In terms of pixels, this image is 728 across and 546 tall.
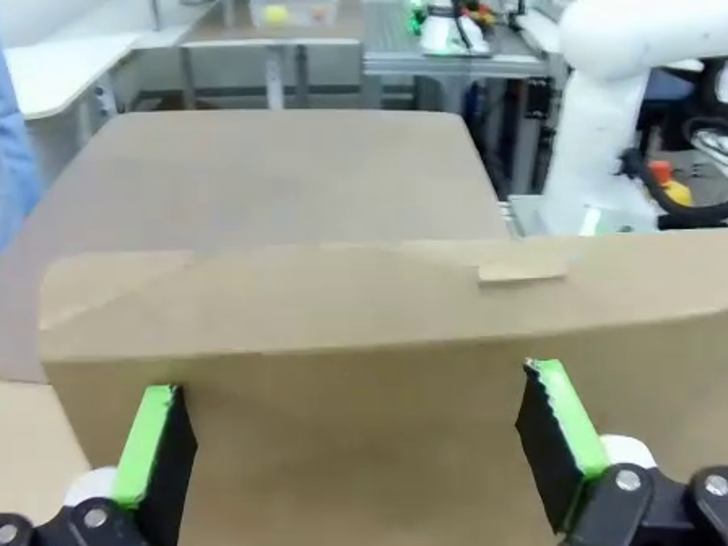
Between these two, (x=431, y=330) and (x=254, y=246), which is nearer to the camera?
(x=431, y=330)

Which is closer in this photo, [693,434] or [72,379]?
[72,379]

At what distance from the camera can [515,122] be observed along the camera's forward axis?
79.97 inches

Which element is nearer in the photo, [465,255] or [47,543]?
[47,543]

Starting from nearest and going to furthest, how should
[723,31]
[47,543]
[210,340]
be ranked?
[47,543]
[210,340]
[723,31]

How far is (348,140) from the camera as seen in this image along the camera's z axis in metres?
0.844

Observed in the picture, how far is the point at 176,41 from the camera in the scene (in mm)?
1538

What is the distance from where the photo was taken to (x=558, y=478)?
4.33 inches

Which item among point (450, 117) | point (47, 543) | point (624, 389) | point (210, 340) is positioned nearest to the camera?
point (47, 543)

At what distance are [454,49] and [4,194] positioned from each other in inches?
54.83

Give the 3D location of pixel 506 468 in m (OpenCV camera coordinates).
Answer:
(0.040, 0.054, 0.155)

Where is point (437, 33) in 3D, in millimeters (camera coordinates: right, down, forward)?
(237, -736, 1710)

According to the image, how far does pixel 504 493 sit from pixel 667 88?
225.0 centimetres

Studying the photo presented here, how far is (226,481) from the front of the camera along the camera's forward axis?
0.146 metres

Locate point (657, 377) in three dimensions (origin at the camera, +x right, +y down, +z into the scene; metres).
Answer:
(0.083, 0.030, 0.152)

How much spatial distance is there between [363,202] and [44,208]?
40.5cm

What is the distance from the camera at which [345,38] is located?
1.620 meters

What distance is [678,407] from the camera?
0.521 ft

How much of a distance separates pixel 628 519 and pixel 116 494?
8.7 centimetres

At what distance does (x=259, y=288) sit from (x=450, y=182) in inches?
25.28

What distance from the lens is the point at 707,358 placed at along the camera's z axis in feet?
0.503

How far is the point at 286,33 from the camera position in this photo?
1.613 m

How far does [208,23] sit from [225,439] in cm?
181.1
